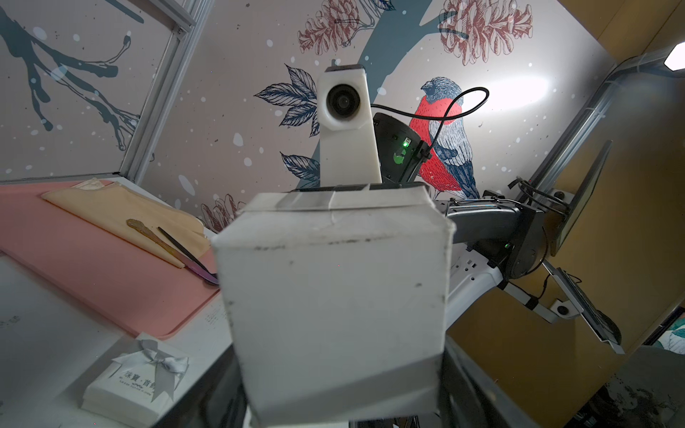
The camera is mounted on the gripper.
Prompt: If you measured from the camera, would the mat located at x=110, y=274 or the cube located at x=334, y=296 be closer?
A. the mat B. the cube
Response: B

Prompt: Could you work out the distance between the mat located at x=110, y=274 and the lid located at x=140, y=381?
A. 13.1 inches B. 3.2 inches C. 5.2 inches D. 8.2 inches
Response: D

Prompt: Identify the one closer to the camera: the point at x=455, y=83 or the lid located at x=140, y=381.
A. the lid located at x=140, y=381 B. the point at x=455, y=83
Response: A

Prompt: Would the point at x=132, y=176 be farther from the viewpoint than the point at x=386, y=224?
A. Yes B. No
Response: A

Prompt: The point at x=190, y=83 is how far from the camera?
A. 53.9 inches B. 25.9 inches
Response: B

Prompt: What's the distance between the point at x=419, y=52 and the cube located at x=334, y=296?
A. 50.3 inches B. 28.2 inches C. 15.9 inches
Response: B

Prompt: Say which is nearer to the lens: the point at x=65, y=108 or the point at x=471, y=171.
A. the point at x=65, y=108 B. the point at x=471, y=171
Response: A

